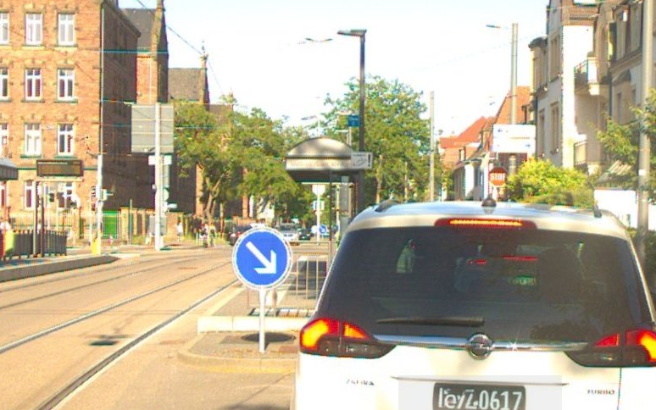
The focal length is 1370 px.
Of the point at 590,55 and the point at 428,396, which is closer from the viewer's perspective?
the point at 428,396

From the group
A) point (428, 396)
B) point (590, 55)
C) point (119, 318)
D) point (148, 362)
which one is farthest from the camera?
point (590, 55)

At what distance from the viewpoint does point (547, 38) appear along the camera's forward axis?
233 feet

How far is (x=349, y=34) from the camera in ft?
83.7

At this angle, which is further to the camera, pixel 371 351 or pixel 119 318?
pixel 119 318

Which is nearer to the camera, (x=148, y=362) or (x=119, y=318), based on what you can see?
(x=148, y=362)

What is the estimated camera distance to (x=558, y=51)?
6829 cm

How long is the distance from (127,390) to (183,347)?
13.0ft

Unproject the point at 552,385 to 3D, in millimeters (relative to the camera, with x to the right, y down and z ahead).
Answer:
(953, 733, 5758)

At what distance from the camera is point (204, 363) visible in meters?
14.6

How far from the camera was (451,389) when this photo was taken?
5.95m

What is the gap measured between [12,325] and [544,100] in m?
54.8

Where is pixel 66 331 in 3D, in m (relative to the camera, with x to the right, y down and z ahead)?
(-3.69, 1.72, 19.69)

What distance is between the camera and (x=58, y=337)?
18.9 metres

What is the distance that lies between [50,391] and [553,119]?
194 feet

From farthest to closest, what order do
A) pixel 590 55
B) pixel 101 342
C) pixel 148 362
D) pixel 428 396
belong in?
pixel 590 55
pixel 101 342
pixel 148 362
pixel 428 396

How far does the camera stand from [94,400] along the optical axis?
479 inches

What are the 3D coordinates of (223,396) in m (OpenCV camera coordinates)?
(-0.93, 1.63, 12.34)

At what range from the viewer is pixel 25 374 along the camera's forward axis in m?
14.3

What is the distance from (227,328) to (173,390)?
5037mm

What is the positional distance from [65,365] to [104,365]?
0.50 metres

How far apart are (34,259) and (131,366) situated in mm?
31901

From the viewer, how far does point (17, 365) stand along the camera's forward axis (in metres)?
15.2
